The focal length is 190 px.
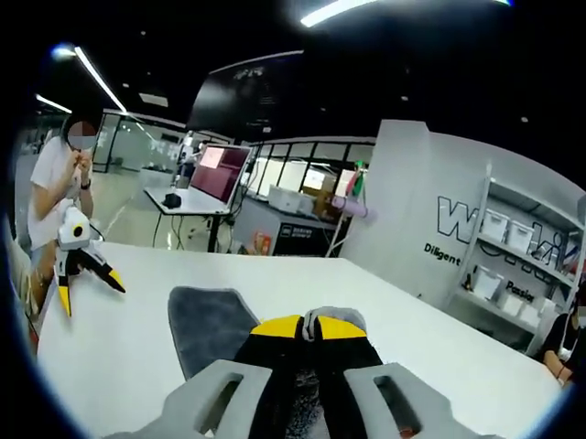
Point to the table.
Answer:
(119, 347)

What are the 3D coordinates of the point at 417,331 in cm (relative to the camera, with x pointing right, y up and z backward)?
(35.4, -32.3, -46.5)

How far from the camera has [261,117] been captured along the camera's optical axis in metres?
0.540

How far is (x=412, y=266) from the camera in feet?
7.132

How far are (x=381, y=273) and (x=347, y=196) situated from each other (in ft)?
3.666

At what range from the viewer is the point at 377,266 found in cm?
244.3

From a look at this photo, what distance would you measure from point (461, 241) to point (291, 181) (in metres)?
4.126

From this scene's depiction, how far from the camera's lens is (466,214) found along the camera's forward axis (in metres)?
1.736

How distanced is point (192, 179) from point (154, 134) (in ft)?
20.998

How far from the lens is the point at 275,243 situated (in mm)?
2226

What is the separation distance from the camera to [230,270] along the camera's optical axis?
0.536 meters

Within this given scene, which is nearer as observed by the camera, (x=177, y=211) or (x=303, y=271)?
(x=177, y=211)

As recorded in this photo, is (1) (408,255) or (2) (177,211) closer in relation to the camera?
(2) (177,211)

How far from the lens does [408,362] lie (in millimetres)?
319

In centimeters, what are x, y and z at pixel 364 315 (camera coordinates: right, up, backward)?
(18.2, -25.9, -51.4)

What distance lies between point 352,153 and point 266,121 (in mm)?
3579

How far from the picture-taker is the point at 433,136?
6.700 feet

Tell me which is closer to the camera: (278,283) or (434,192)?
(278,283)
